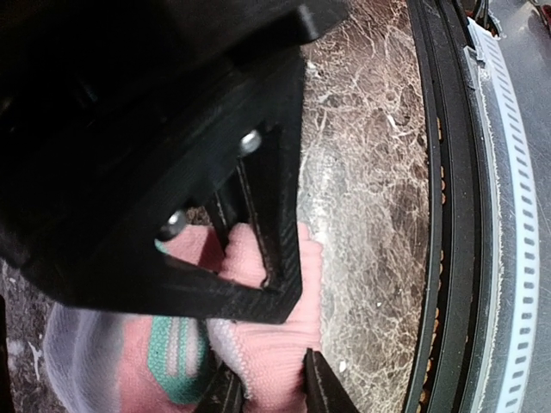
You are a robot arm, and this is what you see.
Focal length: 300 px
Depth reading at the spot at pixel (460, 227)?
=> ~15.0cm
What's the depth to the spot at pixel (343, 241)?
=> ~13.3cm
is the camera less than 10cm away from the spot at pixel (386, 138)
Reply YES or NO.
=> NO
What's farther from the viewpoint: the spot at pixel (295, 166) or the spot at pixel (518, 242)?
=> The spot at pixel (518, 242)
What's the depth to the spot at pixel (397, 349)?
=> ~12.6cm
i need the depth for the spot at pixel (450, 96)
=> ~17.6cm
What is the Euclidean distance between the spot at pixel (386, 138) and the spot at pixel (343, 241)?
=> ~6.5cm
